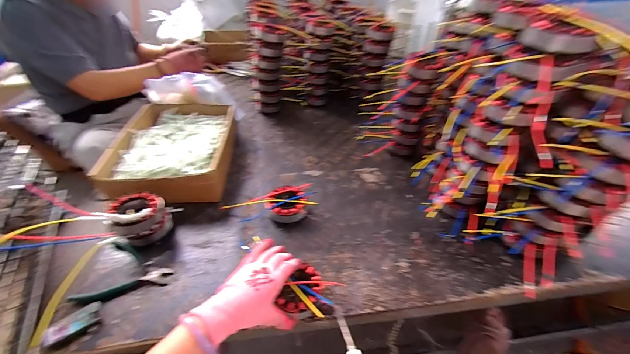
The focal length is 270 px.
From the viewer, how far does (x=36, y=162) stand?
107.4 centimetres

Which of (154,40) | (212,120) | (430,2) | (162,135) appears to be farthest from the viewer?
(154,40)

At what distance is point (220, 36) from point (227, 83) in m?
0.39

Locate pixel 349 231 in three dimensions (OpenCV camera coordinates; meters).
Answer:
(0.074, 0.117, 0.574)

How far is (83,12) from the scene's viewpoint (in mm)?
837

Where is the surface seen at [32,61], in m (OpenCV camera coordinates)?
(-0.797, -0.327, 0.754)

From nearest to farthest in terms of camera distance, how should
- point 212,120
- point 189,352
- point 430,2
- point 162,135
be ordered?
point 189,352
point 162,135
point 212,120
point 430,2

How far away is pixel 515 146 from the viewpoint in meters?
0.44

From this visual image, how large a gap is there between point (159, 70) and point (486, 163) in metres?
0.89

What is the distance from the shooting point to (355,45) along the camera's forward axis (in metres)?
0.89

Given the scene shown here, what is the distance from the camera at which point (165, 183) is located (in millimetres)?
543

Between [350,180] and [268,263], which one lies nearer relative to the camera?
[268,263]

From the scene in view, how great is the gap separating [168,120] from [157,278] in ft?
1.46

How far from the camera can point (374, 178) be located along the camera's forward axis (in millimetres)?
682

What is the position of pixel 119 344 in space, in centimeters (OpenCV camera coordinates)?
(-29.8, 25.6, 40.7)

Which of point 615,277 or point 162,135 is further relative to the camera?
point 162,135

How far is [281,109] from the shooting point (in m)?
0.90

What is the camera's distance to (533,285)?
455mm

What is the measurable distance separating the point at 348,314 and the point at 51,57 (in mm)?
1093

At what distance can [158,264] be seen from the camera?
1.634 feet

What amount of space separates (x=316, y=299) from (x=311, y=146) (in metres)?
0.46

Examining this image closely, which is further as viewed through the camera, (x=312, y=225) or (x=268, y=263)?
(x=312, y=225)

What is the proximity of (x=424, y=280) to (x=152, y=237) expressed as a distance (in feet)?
1.68
